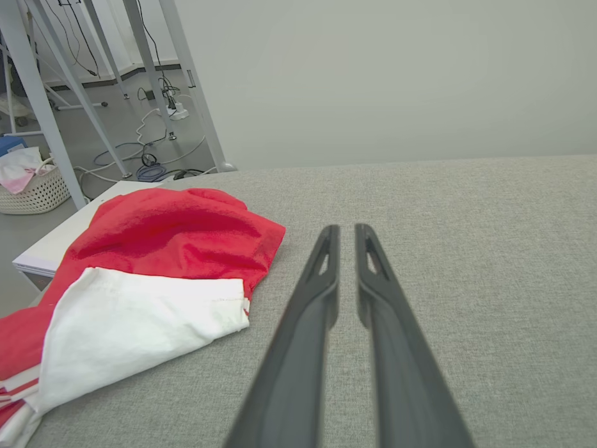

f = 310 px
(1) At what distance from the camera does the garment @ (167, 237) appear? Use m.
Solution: 0.320 m
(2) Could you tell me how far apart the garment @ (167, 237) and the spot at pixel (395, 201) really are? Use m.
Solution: 0.246 m
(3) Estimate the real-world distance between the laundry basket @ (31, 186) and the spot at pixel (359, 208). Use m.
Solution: 1.267 m
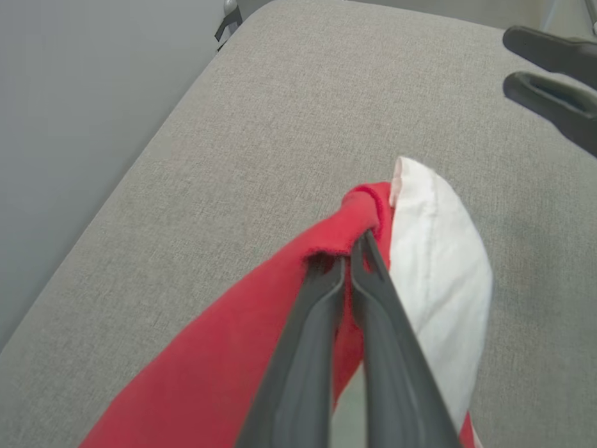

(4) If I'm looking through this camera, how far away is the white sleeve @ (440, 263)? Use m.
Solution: 0.113 m
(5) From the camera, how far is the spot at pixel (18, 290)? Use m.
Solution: 0.466 m
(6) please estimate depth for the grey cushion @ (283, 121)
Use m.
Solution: 0.329 m
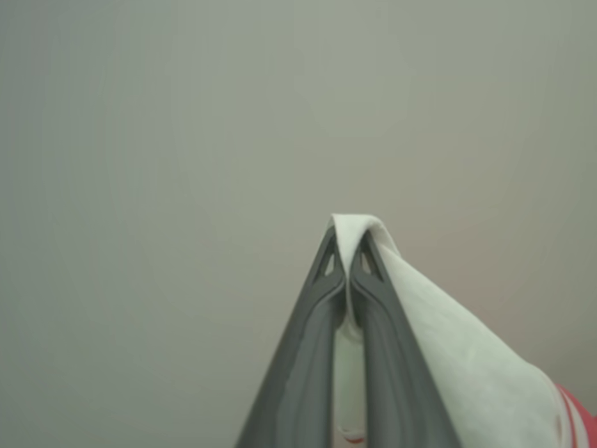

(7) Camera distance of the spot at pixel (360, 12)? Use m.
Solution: 0.292 m
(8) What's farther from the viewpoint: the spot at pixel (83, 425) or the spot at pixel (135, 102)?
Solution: The spot at pixel (83, 425)
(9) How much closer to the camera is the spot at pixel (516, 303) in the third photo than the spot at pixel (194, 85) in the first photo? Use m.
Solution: 0.315 m
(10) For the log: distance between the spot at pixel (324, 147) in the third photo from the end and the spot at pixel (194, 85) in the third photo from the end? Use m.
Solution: 0.299 m
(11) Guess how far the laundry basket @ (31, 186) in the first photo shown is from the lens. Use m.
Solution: 1.140 m
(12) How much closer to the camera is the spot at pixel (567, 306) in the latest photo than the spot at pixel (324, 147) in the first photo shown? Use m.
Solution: 0.325 m
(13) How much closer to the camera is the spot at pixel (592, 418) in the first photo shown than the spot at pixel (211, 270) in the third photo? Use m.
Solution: 0.153 m
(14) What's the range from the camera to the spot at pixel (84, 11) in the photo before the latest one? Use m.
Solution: 0.424 m
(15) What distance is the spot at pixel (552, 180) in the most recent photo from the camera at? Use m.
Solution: 0.329 m
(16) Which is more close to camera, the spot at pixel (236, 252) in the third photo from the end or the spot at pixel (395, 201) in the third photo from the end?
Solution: The spot at pixel (236, 252) in the third photo from the end
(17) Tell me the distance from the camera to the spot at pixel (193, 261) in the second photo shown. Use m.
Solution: 0.266 m
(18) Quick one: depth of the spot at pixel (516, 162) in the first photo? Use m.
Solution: 0.403 m
